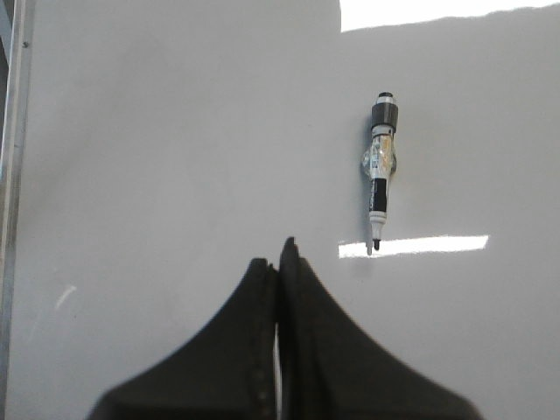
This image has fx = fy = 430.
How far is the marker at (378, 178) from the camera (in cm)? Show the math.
Actual size ≈ 13.7 cm
Endpoints: (376, 249), (381, 93)
Size in the image = √((381 - 376)² + (249 - 93)²) = 156 px
Distance from the camera = focal length × actual size / size in the image = 430 × 13.7 / 156 = 37.8 cm
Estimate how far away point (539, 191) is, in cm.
36.8
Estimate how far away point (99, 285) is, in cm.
38.1
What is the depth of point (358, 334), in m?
0.083
